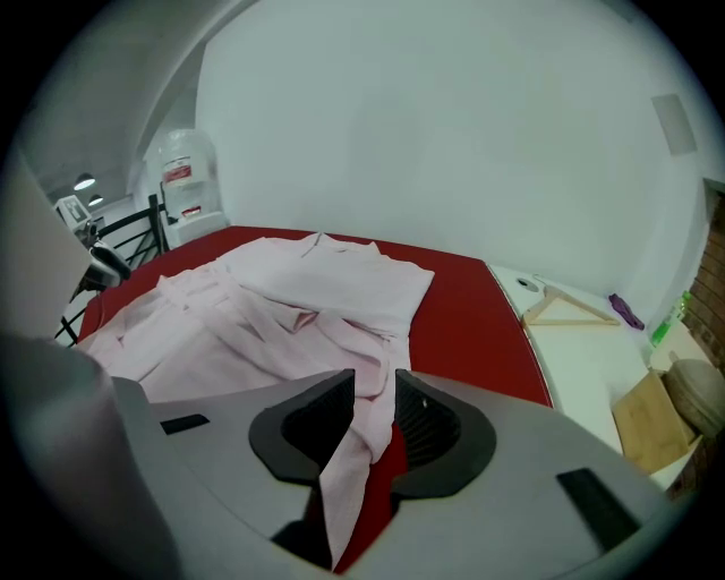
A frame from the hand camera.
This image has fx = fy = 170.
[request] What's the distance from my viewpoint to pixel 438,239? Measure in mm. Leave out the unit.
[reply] 494
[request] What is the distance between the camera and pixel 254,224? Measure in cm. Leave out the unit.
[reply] 71.1
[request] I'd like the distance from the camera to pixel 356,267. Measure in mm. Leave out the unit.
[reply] 355
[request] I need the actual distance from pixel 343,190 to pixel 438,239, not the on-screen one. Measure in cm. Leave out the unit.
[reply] 34.4
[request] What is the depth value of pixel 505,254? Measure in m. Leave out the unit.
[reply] 0.436
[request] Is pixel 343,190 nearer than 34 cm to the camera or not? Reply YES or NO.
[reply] NO
